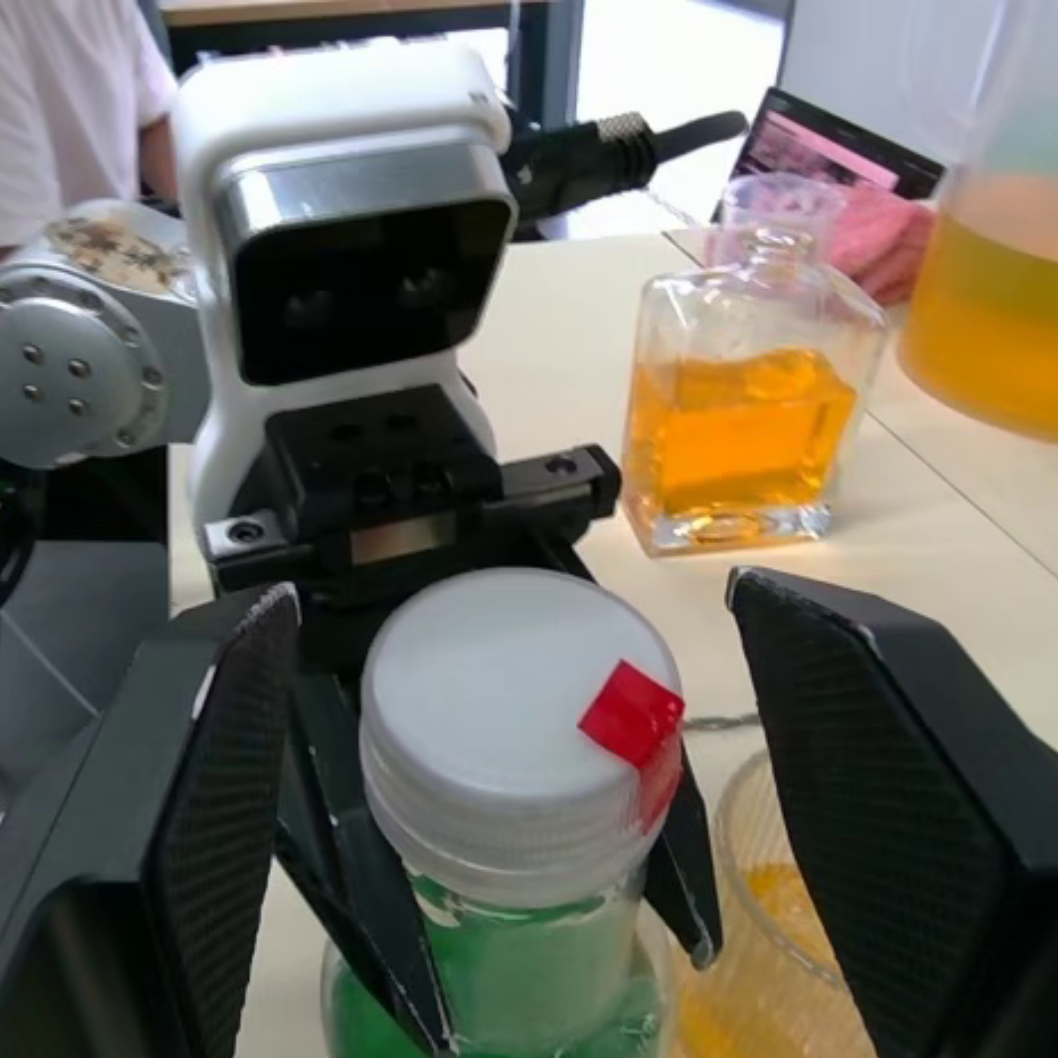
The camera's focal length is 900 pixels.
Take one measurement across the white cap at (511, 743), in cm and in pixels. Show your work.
True span ≈ 4.4 cm
Edge pixels: (488, 899), (538, 571)
Apparent span = √((538 - 488)² + (899 - 571)²) = 332 px
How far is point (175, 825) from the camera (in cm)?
6.2
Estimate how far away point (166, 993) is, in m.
0.06
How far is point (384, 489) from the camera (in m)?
0.15
